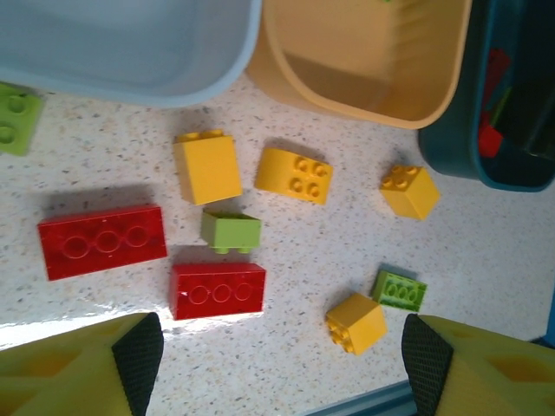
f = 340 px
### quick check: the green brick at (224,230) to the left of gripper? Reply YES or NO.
YES

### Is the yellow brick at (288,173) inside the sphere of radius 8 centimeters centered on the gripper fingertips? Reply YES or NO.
NO

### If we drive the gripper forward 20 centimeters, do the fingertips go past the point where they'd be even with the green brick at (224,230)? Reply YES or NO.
YES

